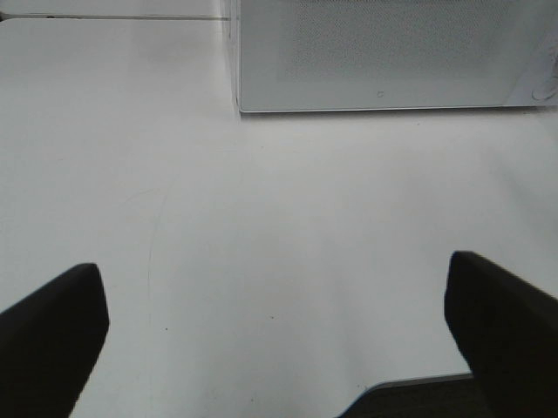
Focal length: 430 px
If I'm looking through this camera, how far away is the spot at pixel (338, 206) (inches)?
Approximately 18 in
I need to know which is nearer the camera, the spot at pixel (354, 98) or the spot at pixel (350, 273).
The spot at pixel (350, 273)
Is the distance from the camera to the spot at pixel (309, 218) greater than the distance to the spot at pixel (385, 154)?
No
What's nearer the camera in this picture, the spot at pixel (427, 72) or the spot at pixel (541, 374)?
The spot at pixel (541, 374)
